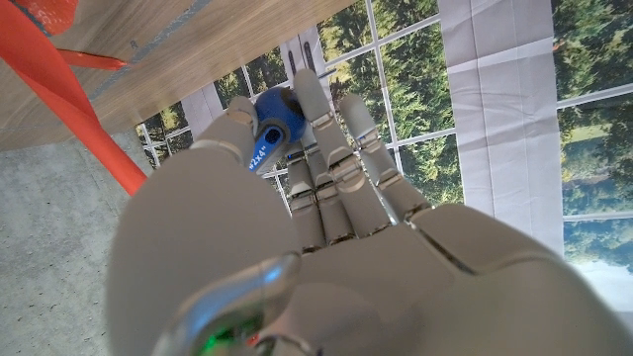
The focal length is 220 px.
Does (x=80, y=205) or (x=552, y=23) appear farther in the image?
(x=80, y=205)

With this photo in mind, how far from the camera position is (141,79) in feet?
1.488

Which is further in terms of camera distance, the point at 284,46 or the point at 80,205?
the point at 80,205

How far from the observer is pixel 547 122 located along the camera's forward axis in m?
0.393

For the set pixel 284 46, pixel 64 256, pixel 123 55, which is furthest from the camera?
pixel 64 256

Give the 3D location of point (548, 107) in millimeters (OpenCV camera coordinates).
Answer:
(417, -123, 388)

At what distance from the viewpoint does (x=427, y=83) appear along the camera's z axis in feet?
1.458

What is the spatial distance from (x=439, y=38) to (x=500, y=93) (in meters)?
0.147

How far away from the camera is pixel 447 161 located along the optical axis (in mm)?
470

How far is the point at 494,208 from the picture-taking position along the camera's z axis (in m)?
0.463

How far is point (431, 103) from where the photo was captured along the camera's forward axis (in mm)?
452

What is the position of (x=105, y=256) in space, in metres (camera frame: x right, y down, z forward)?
(-0.692, 0.226, 0.738)

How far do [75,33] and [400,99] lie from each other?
51.5 cm

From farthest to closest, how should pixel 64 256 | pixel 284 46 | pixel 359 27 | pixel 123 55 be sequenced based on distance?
pixel 64 256 > pixel 284 46 > pixel 359 27 > pixel 123 55

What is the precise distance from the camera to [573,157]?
1.287ft

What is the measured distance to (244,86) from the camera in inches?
23.73

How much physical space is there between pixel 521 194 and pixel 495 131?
0.129 metres

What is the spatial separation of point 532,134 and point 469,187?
0.430 feet

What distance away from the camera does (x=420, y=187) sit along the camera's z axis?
507 millimetres

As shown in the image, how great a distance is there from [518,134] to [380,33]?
0.320 metres

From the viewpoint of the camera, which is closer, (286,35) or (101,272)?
(286,35)

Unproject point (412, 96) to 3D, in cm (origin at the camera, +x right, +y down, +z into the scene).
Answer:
(21.1, -16.7, 45.9)

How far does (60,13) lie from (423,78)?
51.4 centimetres
